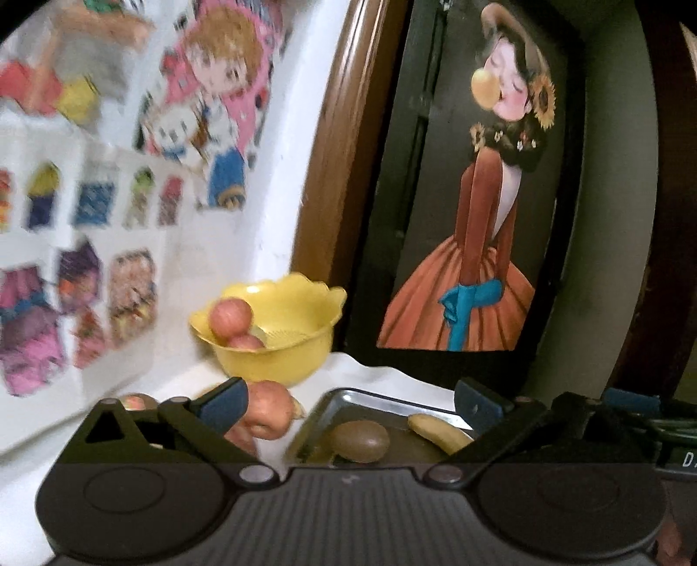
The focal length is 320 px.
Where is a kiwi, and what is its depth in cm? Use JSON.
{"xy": [364, 440], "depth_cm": 31.9}
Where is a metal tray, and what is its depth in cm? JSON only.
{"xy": [349, 399], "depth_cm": 45.1}
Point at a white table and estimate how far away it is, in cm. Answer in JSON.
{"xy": [384, 375], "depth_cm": 54.7}
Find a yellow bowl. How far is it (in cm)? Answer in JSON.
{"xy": [279, 353], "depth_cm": 36.8}
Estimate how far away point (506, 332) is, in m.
1.060
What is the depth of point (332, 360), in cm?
56.1
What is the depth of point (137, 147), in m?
0.248
